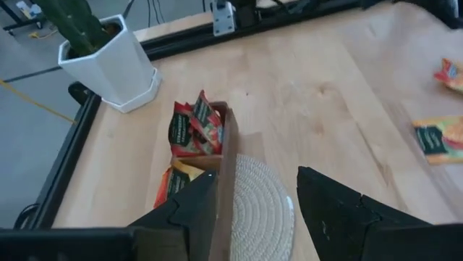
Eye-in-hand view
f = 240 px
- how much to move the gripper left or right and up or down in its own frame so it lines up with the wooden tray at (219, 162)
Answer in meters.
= left by 0.029, then down by 0.085
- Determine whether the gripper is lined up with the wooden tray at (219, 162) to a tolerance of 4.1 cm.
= no
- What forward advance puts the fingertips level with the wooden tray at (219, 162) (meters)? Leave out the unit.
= 0.177
